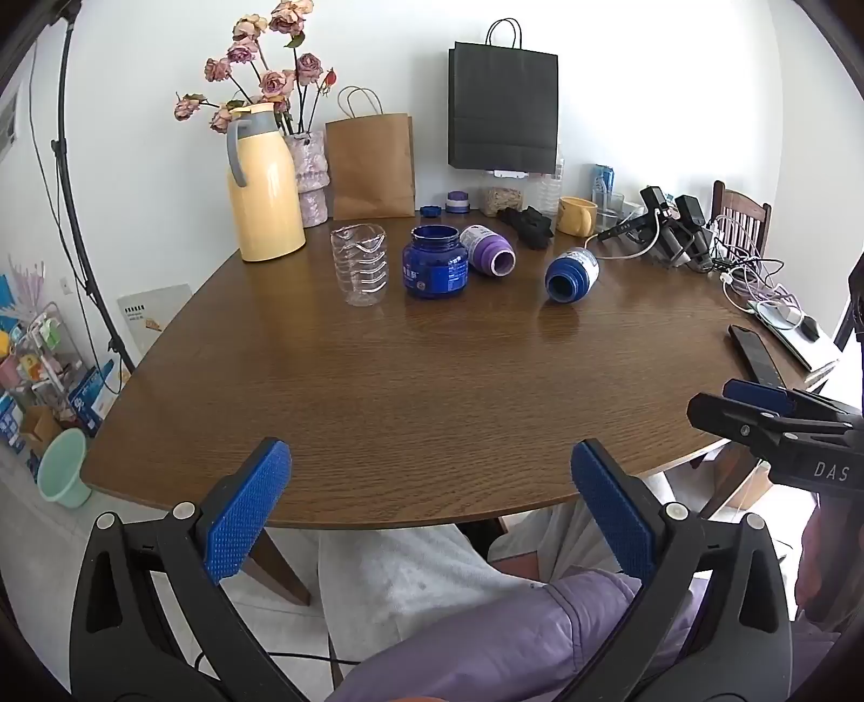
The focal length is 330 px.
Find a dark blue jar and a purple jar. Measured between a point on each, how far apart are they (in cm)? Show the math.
Dark blue jar: at (433, 259), depth: about 39.7 cm
Purple jar: at (490, 252), depth: about 44.7 cm
Gap across the image: about 8.4 cm
Depth gap = 44.7 - 39.7 = 5.0 cm
Total distance = sqrt(gap across the image^2 + depth gap^2) = sqrt(8.4^2 + 5.0^2) = 9.8 cm
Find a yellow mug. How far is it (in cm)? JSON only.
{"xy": [577, 215], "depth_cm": 64.1}
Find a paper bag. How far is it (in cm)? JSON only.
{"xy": [370, 152], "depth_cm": 68.1}
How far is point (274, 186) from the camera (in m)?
0.509
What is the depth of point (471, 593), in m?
0.258
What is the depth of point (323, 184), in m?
0.694
